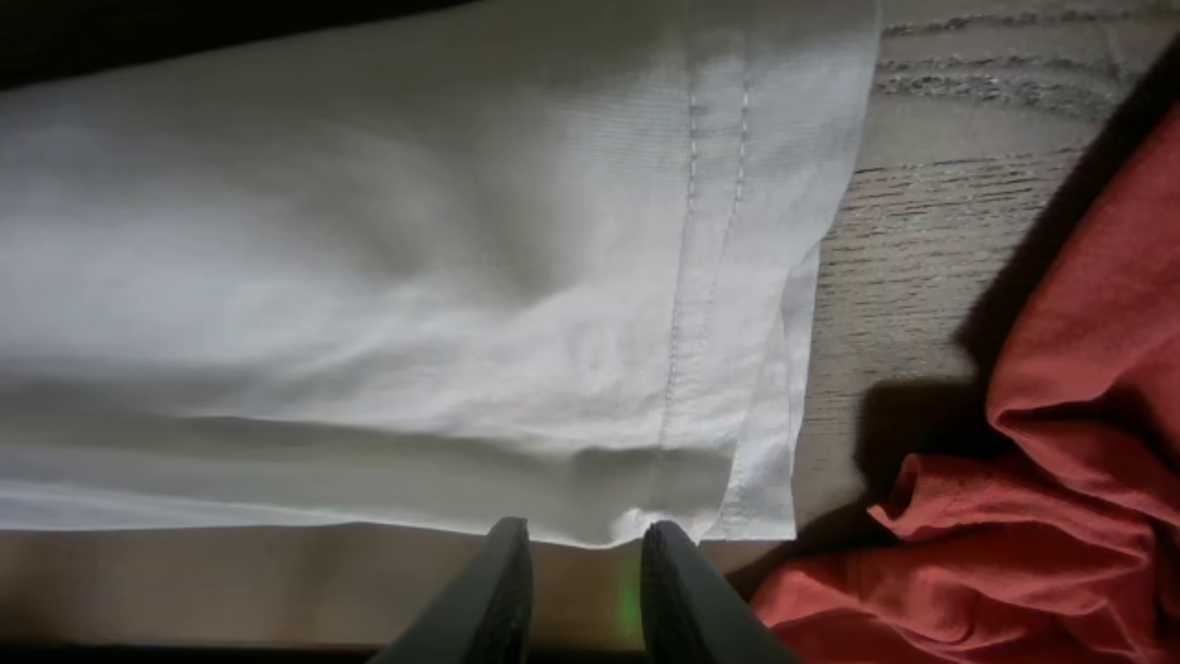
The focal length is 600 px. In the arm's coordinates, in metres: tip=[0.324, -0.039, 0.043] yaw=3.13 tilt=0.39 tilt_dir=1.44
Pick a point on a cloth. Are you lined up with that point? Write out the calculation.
Cloth: at (408, 249)
Spot straight below the gripper: (596, 331)
Offset right in the image ≈ -0.036 m
Offset up in the image ≈ 0.021 m
Image right, in the arm's axes = (cos(yaw), sin(yaw)) = (cos(3.13), sin(3.13)) = (-1.000, 0.012)
Image up, in the arm's axes = (-sin(yaw), cos(yaw)) = (-0.012, -1.000)
Move = offset right · image right + offset up · image up = -0.036 · (-1.000, 0.012) + 0.021 · (-0.012, -1.000) = (0.036, -0.021) m
Goal = tip + move = (0.324, -0.039) + (0.036, -0.021) = (0.360, -0.060) m
Distance to move = √(0.036² + (-0.021)²) = 0.042 m
Lined up (within 0.02 m)? 0.042 ≥ 0.02, so no
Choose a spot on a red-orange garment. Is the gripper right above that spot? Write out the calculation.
Red-orange garment: at (1026, 574)
Spot straight below the gripper: (596, 331)
Offset right in the image ≈ 0.117 m
Offset up in the image ≈ -0.067 m
Image right, in the arm's axes = (cos(yaw), sin(yaw)) = (cos(3.13), sin(3.13)) = (-1.000, 0.012)
Image up, in the arm's axes = (-sin(yaw), cos(yaw)) = (-0.012, -1.000)
Move = offset right · image right + offset up · image up = 0.117 · (-1.000, 0.012) + (-0.067) · (-0.012, -1.000) = (-0.116, 0.068) m
Goal = tip + move = (0.324, -0.039) + (-0.116, 0.068) = (0.208, 0.029) m
Distance to move = √((-0.116)² + 0.068²) = 0.134 m
Lined up (within 0.02 m)? 0.134 ≥ 0.02, so no
